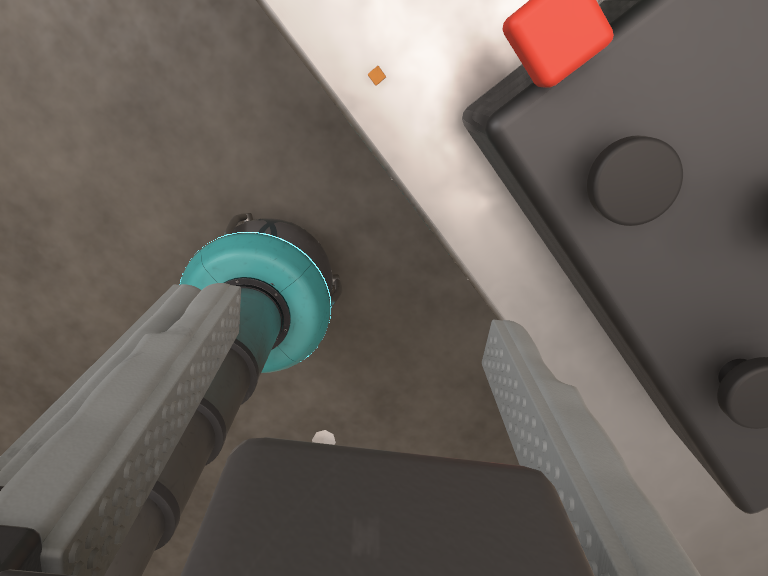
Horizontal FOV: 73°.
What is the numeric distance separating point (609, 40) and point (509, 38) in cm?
7.1

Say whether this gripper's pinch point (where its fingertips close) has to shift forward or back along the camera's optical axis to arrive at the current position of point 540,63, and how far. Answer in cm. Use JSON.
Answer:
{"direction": "forward", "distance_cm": 21.1}

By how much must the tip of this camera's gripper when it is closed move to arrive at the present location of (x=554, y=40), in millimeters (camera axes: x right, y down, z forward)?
(129, -191, 205)

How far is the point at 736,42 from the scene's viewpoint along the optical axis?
409 mm

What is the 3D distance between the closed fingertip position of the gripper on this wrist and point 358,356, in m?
1.531

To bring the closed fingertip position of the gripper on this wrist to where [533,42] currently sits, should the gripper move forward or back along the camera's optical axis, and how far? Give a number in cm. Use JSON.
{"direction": "forward", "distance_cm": 20.6}

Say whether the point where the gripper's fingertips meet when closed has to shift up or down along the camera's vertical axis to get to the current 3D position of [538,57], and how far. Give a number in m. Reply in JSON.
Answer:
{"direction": "up", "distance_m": 0.181}

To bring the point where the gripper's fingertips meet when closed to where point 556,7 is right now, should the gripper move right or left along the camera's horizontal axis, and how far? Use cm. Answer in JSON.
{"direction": "right", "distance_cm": 12.8}

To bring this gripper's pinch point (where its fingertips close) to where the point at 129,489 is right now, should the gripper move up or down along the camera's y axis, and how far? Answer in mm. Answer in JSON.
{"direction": "down", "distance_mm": 22}

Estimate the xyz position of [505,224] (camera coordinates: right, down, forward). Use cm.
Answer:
(15.3, -8.0, 64.8)

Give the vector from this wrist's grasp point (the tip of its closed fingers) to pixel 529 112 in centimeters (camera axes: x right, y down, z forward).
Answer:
(12.7, -15.8, 26.1)

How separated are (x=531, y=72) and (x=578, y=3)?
5.3 cm

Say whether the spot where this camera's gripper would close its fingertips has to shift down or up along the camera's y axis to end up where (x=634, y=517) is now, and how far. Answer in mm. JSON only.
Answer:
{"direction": "down", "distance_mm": 28}

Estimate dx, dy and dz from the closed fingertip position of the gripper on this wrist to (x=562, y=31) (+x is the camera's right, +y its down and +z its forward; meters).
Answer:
(0.134, -0.197, 0.203)

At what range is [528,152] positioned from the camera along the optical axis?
1.447 feet

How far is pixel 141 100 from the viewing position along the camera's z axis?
1.400 meters

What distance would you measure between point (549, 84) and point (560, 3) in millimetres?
53

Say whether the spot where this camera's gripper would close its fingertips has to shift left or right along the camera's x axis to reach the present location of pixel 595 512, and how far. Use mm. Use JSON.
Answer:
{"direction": "right", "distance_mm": 44}

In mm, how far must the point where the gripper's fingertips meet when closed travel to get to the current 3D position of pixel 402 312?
1458

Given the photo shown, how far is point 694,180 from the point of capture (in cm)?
44.8
